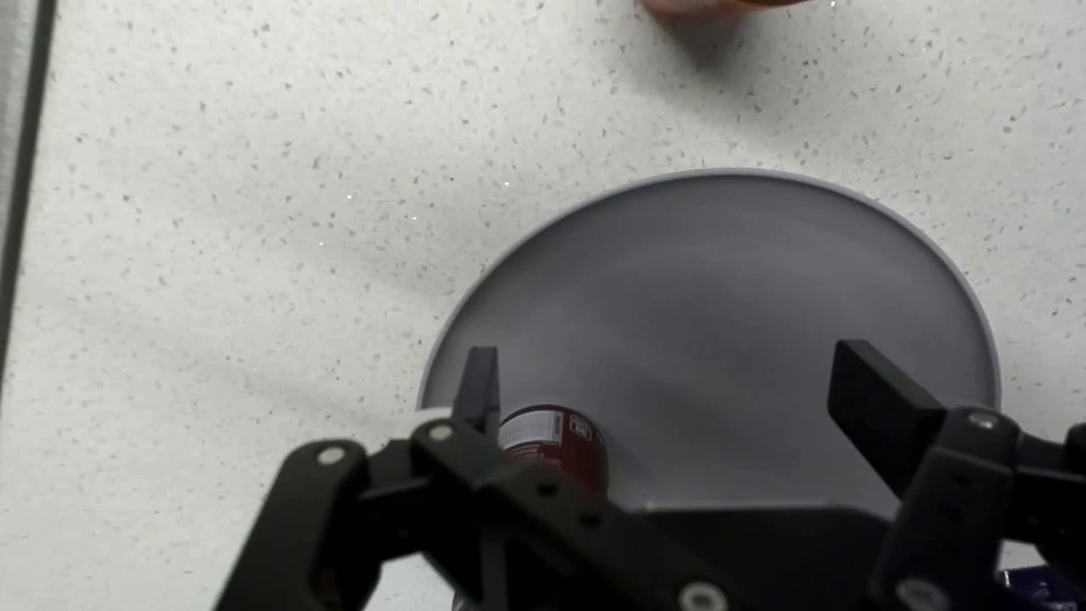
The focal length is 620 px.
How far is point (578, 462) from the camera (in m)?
0.256
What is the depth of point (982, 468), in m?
0.091
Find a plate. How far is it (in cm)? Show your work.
Location: (720, 271)
Edges: (441, 332), (995, 349)
Span in the image = √((995 - 441)² + (349 - 332)²) = 554 px
Actual span ≈ 23.7 cm
Distance from the camera = focal length · actual span / span in the image = 620 · 23.7 / 554 = 26.5 cm
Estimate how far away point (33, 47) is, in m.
0.237
